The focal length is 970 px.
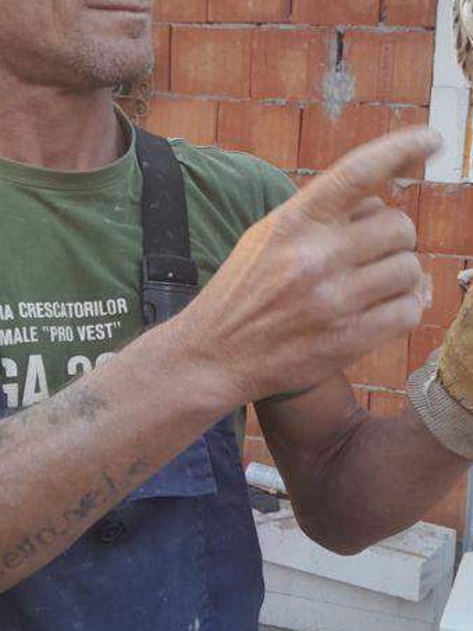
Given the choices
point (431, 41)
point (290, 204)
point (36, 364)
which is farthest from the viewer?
point (431, 41)

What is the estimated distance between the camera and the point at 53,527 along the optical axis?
42.8 inches

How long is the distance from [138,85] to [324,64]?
0.91 meters

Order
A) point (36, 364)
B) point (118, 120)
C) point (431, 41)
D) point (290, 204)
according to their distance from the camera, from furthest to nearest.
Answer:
1. point (431, 41)
2. point (118, 120)
3. point (36, 364)
4. point (290, 204)

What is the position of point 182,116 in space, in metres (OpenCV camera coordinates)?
(-0.24, -0.92, 4.45)

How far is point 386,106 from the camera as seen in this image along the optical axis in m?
4.03

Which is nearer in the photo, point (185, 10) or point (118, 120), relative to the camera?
point (118, 120)

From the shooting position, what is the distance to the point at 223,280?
3.41ft

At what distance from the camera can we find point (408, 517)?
1.63 m

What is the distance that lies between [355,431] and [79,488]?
2.28ft

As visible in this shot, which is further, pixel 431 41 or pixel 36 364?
pixel 431 41

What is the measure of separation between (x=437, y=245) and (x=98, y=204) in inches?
106

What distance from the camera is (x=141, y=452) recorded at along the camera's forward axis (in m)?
1.06

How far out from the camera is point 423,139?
3.04 ft

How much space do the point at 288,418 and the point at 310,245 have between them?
0.73 metres

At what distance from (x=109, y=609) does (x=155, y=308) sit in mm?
430

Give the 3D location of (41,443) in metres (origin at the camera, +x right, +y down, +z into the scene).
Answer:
(-0.21, 0.14, 1.07)

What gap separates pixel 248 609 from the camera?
155 centimetres

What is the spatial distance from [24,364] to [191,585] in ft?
1.32

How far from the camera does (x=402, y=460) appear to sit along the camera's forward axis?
61.8 inches

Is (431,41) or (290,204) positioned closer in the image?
(290,204)

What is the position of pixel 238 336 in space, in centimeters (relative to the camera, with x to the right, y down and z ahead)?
(0, 2, 103)

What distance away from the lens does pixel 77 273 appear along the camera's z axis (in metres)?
1.49
